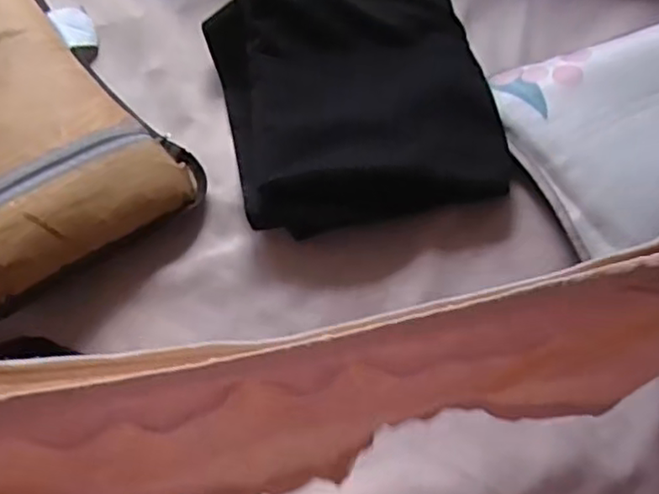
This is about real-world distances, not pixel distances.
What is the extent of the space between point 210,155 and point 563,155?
0.337 meters

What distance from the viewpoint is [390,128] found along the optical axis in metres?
0.631

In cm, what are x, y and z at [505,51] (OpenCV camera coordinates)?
(19.0, -21.1, 73.2)

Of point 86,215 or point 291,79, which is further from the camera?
point 291,79

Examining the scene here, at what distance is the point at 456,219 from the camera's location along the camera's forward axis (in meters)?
0.637

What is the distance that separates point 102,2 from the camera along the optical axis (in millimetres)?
764

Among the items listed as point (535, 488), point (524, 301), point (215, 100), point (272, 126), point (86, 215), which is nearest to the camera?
point (524, 301)

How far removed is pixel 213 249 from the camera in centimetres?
62.0

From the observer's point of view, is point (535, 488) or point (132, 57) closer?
point (535, 488)

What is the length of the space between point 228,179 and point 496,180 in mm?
256

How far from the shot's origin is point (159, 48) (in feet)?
2.439

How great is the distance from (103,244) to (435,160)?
30.8 cm

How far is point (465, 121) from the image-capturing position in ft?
2.122

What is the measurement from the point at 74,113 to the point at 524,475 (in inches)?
19.97

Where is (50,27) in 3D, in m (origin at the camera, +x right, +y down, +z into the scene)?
(-0.295, -0.232, 0.714)

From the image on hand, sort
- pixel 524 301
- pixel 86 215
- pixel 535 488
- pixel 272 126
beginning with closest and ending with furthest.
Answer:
1. pixel 524 301
2. pixel 535 488
3. pixel 86 215
4. pixel 272 126

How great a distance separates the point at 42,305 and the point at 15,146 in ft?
0.484

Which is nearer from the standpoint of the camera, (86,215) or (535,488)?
(535,488)

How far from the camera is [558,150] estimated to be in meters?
0.617

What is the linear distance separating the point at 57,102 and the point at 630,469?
0.593 metres

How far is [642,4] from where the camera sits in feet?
2.493

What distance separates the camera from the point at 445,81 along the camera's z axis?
66.5 cm

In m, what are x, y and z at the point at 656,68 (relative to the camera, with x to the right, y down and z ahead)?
(0.312, -0.170, 0.646)
